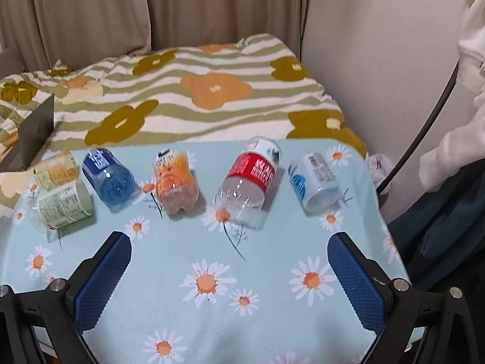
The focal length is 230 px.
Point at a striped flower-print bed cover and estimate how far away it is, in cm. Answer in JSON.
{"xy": [247, 88], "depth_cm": 90.9}
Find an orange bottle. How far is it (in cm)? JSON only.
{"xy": [175, 182], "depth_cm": 30.2}
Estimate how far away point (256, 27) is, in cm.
137.0
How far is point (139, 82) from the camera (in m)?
1.01
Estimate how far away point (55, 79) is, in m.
1.14
